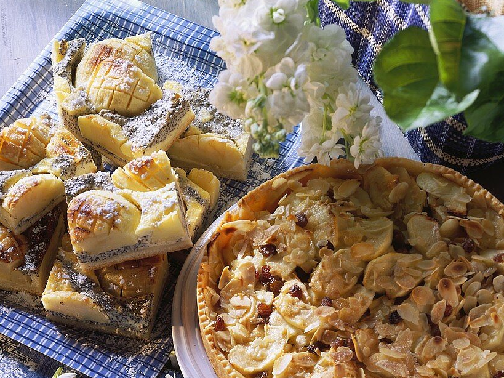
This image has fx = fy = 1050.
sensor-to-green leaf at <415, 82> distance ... 79.1cm.
